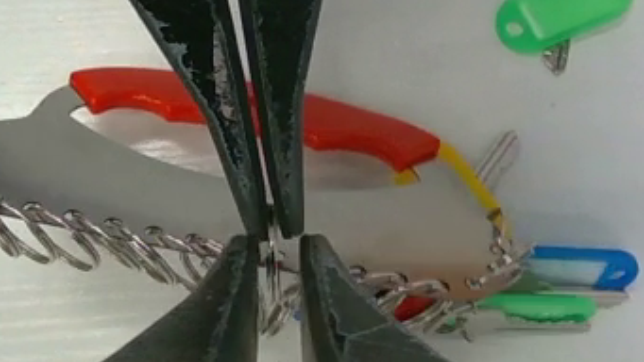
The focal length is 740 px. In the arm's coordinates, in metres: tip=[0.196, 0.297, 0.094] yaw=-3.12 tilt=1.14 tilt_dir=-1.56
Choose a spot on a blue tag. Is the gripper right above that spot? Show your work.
Blue tag: pixel (584, 268)
Spot straight below the gripper: (277, 284)
Error right in the picture ≈ 0.094 m
Error up in the picture ≈ 0.003 m
Picture right, in the arm's axes = (cos(yaw), sin(yaw)) = (cos(-3.12), sin(-3.12)) = (-1.000, -0.022)
Picture up, in the arm's axes = (-sin(yaw), cos(yaw)) = (0.022, -1.000)
Move = error right * picture right + error up * picture up = 0.094 * (-1.000, -0.022) + 0.003 * (0.022, -1.000) = (-0.094, -0.005) m
Target = tip + move = (0.196, 0.297) + (-0.094, -0.005) = (0.102, 0.292) m
Distance to move = sqrt((-0.094)^2 + (-0.005)^2) = 0.094 m
Lined up (within 0.02 m)? 0.094 >= 0.02, so no
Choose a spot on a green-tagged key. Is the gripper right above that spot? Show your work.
Green-tagged key: pixel (565, 14)
Spot straight below the gripper: (277, 284)
Error right in the picture ≈ 0.097 m
Error up in the picture ≈ 0.088 m
Picture right, in the arm's axes = (cos(yaw), sin(yaw)) = (cos(-3.12), sin(-3.12)) = (-1.000, -0.022)
Picture up, in the arm's axes = (-sin(yaw), cos(yaw)) = (0.022, -1.000)
Move = error right * picture right + error up * picture up = 0.097 * (-1.000, -0.022) + 0.088 * (0.022, -1.000) = (-0.095, -0.090) m
Target = tip + move = (0.196, 0.297) + (-0.095, -0.090) = (0.101, 0.207) m
Distance to move = sqrt((-0.095)^2 + (-0.090)^2) = 0.131 m
Lined up (within 0.02 m)? 0.131 >= 0.02, so no
